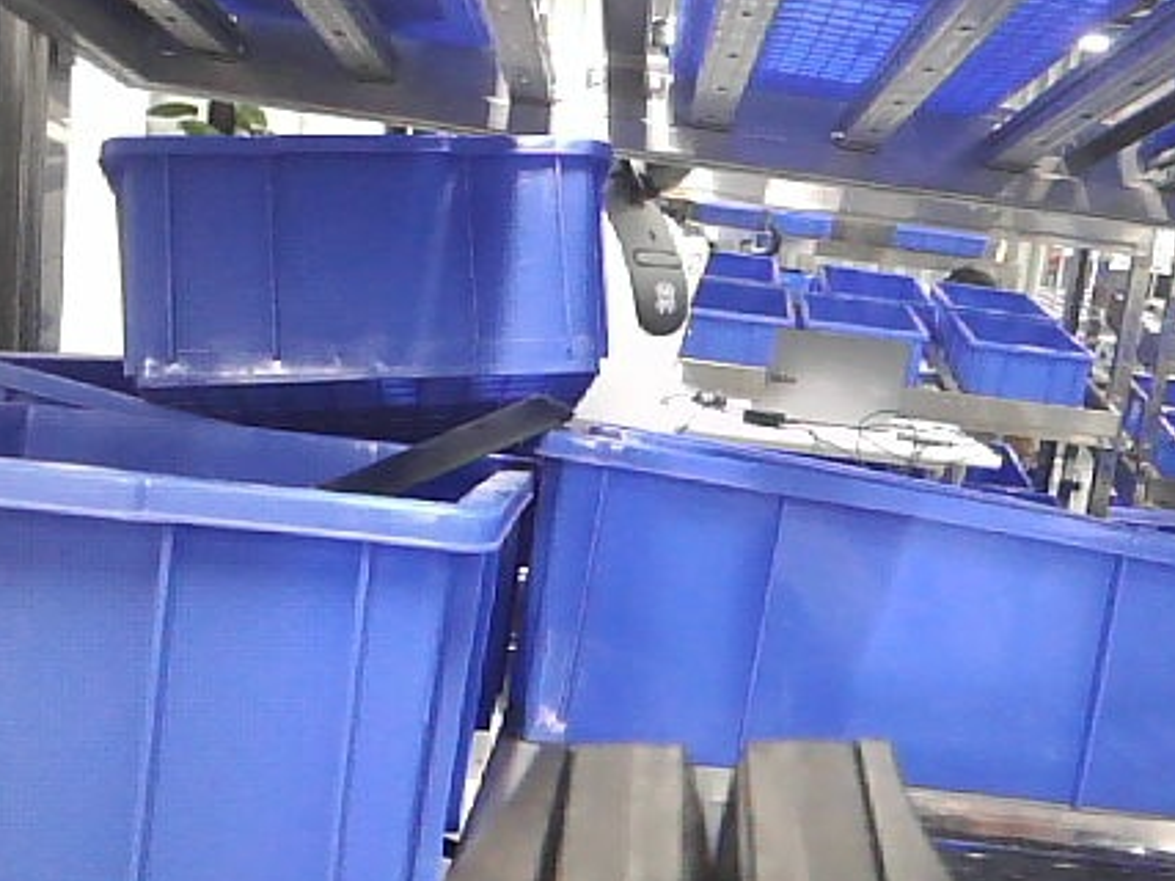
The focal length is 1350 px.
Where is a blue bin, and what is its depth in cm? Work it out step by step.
Pixel: (425, 271)
Endpoints: (125, 284), (601, 284)
Size in the image = 601 − 125 = 476 px
True size ≈ 33.0 cm
Distance from the camera = focal length × true size / size in the image = 1350 × 33.0 / 476 = 93.6 cm
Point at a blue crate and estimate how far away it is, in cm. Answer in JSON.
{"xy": [1011, 637], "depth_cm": 76.1}
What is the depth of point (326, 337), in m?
0.957
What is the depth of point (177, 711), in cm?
48.6
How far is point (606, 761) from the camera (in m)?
0.110
